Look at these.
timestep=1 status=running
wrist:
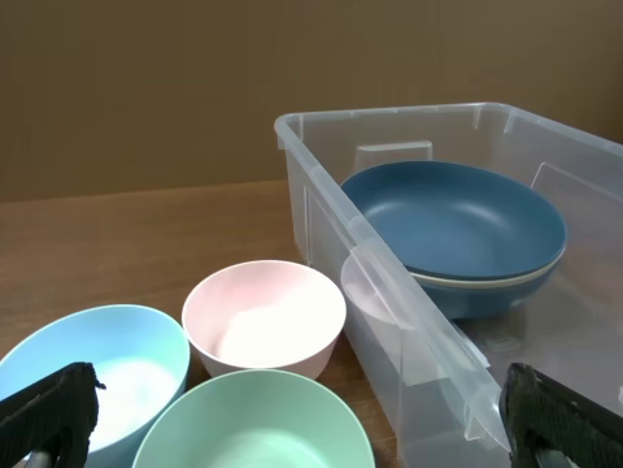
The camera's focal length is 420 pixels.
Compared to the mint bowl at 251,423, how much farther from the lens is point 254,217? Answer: About 26.3 cm
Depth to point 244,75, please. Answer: About 54.1 cm
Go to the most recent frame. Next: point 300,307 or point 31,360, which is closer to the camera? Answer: Point 31,360
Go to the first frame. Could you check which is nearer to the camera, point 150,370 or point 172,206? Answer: Point 150,370
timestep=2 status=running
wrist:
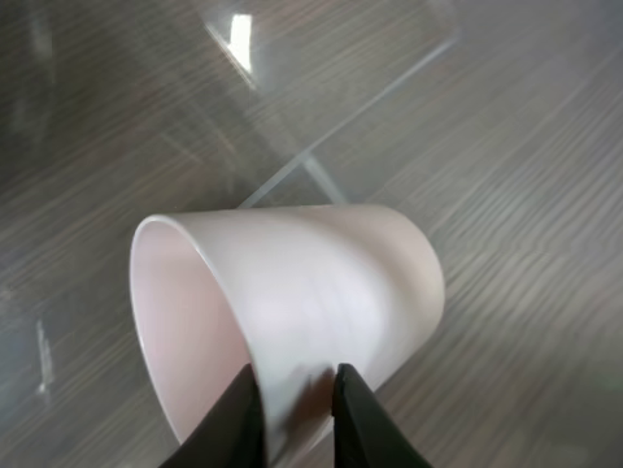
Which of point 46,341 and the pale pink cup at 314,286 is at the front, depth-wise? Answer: The pale pink cup at 314,286
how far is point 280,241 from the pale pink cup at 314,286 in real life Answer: About 1.5 cm
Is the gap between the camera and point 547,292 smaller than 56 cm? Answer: Yep
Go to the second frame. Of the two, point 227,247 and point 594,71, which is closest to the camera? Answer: Point 227,247
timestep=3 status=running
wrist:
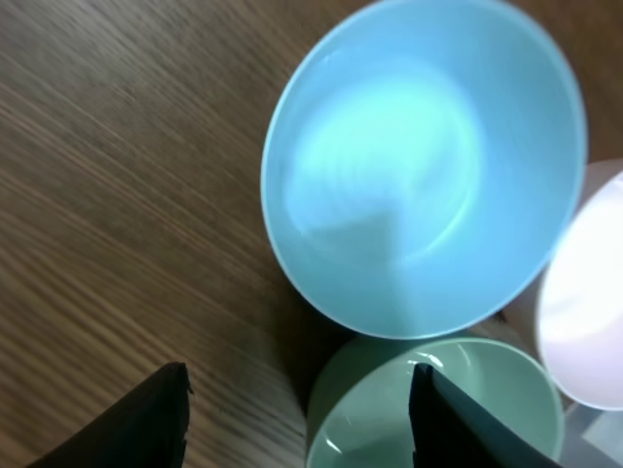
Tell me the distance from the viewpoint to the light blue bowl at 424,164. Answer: About 19.2 cm
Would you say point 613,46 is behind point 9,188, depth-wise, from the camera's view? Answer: Yep
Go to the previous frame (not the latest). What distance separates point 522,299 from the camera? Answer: About 24.3 cm
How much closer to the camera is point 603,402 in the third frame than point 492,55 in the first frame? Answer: 41.0 cm
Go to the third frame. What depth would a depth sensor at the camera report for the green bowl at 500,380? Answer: About 20.7 cm
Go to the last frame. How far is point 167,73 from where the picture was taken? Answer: About 16.2 cm
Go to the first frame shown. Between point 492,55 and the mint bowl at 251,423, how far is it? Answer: About 58.7 cm
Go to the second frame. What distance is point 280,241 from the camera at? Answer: About 10.5 cm
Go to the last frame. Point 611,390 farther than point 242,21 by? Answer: About 3.7 cm
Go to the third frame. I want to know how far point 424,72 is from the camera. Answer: About 18.1 cm
